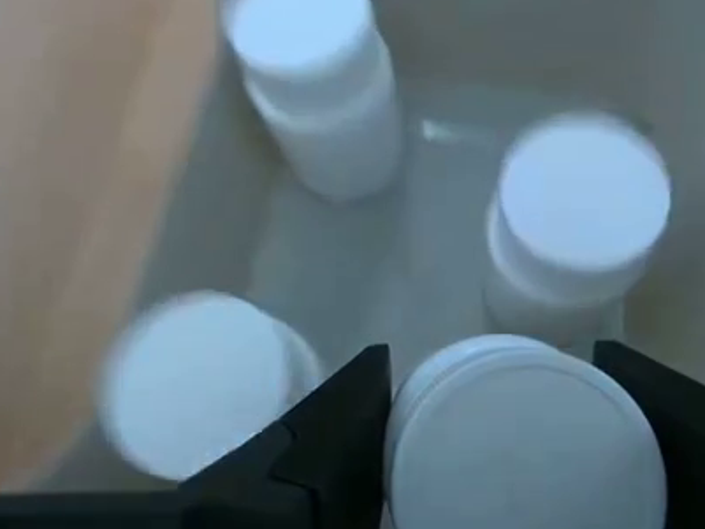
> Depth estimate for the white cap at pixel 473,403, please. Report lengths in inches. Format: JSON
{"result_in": 2.8}
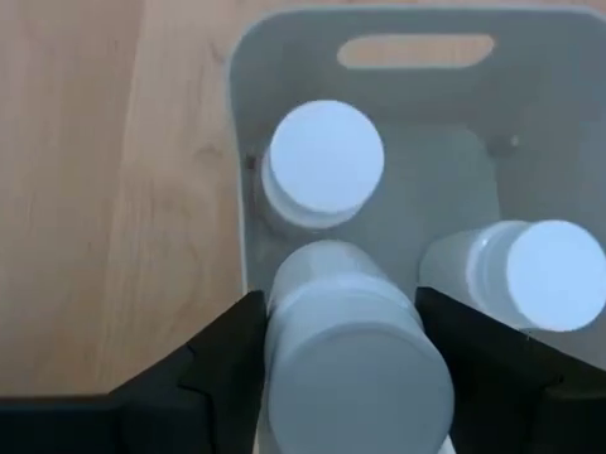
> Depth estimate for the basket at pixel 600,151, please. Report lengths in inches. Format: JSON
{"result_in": 6.3}
